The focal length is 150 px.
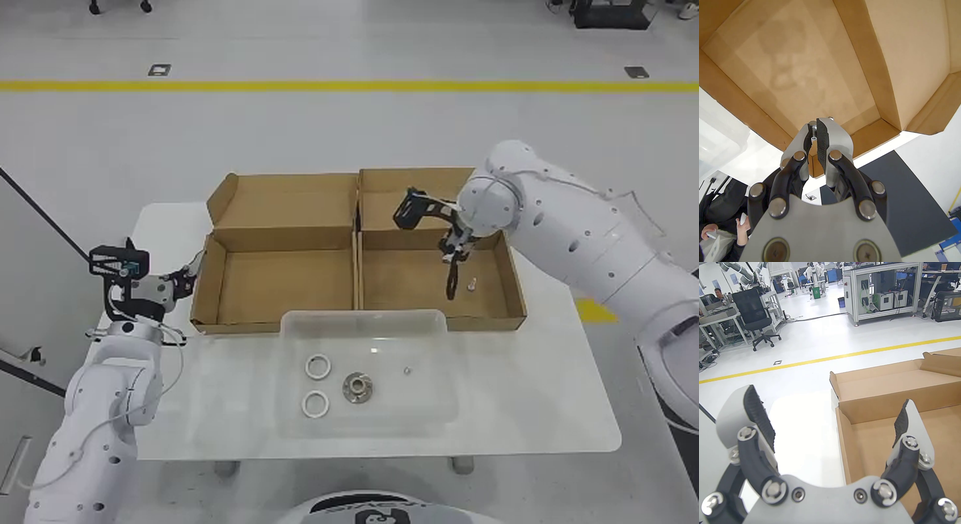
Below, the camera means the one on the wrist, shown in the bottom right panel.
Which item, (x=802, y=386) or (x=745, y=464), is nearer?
(x=745, y=464)

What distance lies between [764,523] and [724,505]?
25 millimetres

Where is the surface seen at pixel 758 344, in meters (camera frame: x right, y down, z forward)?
(-1.623, -1.095, 3.260)

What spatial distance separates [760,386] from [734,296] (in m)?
2.136

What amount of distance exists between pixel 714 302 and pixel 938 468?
5353 mm

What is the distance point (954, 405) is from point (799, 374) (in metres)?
1.838

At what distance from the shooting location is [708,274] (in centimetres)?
370.2

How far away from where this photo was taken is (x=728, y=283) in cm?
372.5

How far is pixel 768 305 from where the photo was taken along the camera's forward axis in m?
3.328

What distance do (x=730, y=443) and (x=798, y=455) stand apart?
278mm

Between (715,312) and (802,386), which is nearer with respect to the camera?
(802,386)

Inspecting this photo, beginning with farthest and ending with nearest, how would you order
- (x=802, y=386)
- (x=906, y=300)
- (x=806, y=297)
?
(x=806, y=297)
(x=906, y=300)
(x=802, y=386)

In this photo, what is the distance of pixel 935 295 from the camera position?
100.69 inches

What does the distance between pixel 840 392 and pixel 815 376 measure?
59.58 inches

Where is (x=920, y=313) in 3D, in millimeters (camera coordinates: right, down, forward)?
(1904, -1673, 2987)

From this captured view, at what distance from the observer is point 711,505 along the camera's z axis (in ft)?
0.198

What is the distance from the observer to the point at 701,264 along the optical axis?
3.187m

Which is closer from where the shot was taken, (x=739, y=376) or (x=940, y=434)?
(x=940, y=434)

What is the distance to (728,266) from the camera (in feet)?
8.098

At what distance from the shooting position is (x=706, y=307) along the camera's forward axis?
3.444 metres

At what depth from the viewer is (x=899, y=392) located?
338 millimetres

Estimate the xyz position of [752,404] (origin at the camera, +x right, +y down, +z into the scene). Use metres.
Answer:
(-0.051, 0.008, 0.096)

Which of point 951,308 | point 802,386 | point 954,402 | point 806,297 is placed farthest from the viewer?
point 806,297
